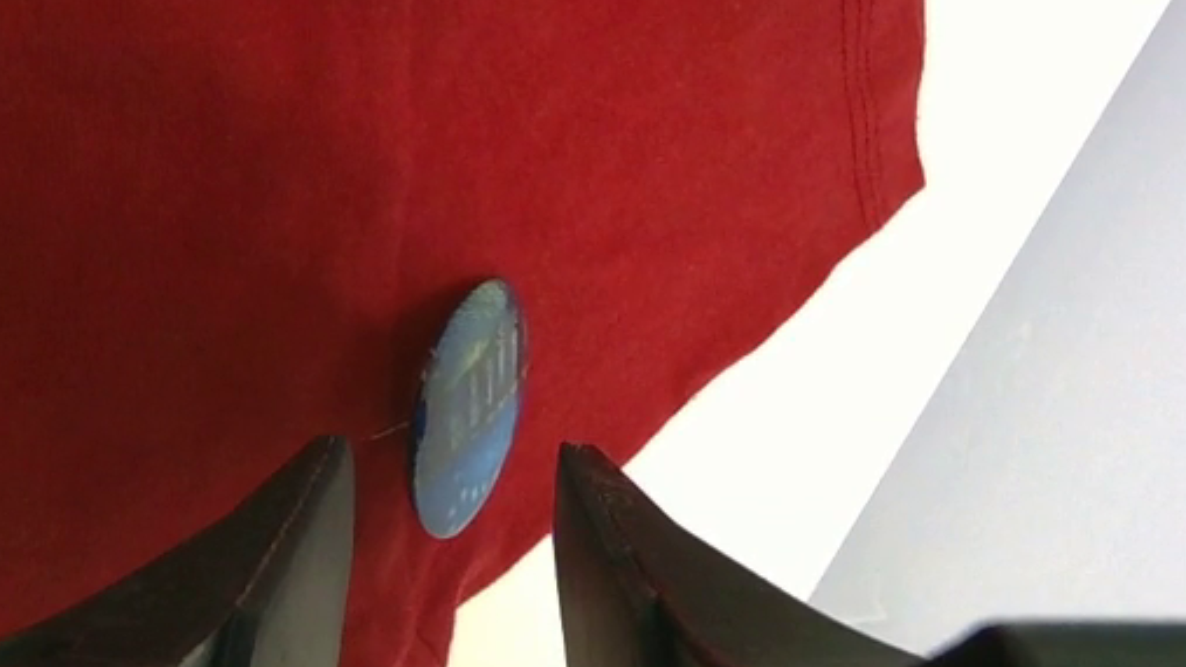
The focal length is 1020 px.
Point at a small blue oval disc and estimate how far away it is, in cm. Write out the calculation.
Position in the image: (473, 380)
Opposite edges: (435, 536), (499, 282)
Apparent span = sqrt((499 - 435)^2 + (536 - 282)^2) = 262 px
Real span ≈ 4.3 cm
Depth = focal length * real span / apparent span = 1020 * 4.3 / 262 = 16.7 cm
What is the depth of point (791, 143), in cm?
22.1
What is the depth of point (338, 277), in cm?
14.6
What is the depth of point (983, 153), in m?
0.310
